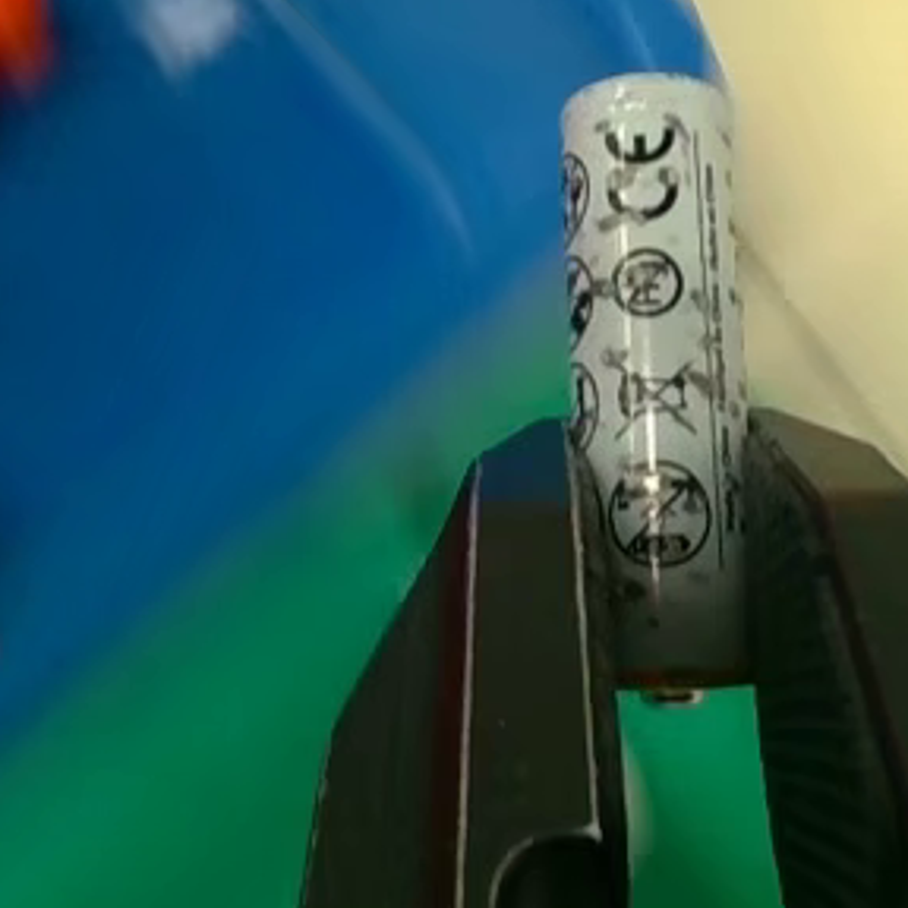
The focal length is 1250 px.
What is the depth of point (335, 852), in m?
0.060
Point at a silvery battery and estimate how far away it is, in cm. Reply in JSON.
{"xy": [654, 338], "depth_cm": 9.3}
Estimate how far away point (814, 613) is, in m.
0.070
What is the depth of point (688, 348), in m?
0.093
